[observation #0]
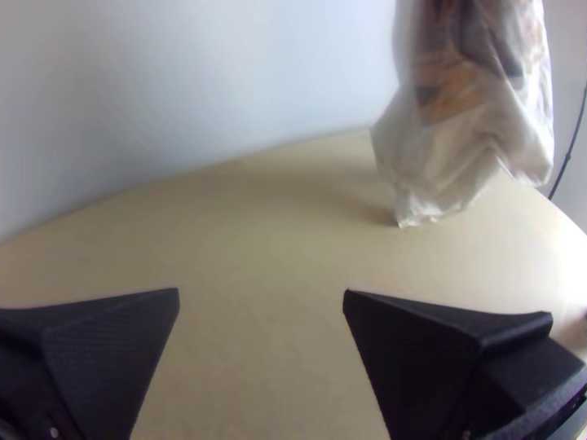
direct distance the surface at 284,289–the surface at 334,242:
4 inches
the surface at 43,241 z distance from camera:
13 inches
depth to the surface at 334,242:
14 inches
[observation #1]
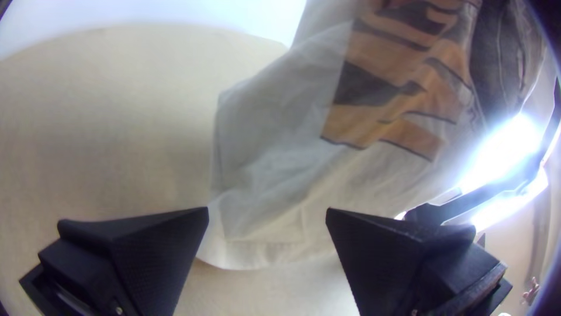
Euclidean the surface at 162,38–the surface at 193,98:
7 inches
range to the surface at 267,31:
29 inches
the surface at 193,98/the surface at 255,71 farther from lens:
the surface at 255,71
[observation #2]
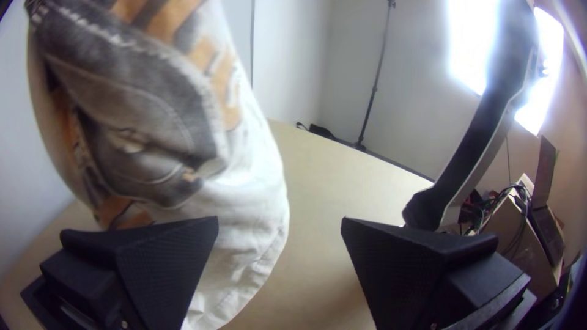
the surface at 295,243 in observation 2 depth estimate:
13 inches
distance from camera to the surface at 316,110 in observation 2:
75 inches
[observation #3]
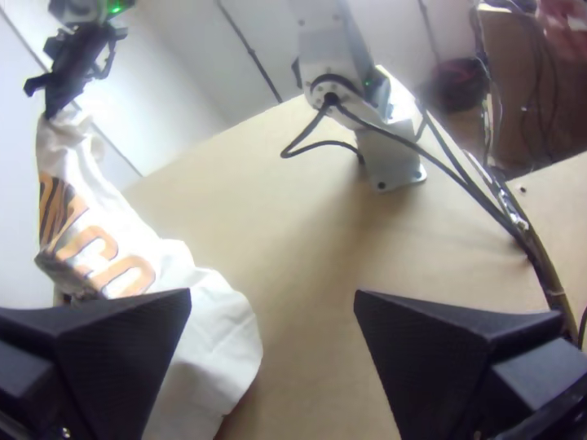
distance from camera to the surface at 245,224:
13 inches
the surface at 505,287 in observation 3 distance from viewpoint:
6 inches
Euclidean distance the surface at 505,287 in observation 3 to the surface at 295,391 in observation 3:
7 inches
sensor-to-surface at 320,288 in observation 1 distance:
9 inches
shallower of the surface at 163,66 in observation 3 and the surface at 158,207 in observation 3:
the surface at 158,207 in observation 3
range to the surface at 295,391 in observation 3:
7 inches
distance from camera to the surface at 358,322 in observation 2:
9 inches
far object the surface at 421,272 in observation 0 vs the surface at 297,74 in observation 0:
the surface at 297,74 in observation 0
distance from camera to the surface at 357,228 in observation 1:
3 inches
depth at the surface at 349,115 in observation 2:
71 inches
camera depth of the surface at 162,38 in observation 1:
12 inches
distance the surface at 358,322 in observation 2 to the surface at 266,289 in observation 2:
6 inches
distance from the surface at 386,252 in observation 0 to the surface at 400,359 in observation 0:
11 inches
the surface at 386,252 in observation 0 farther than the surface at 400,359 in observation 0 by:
11 inches
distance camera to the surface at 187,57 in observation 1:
13 inches
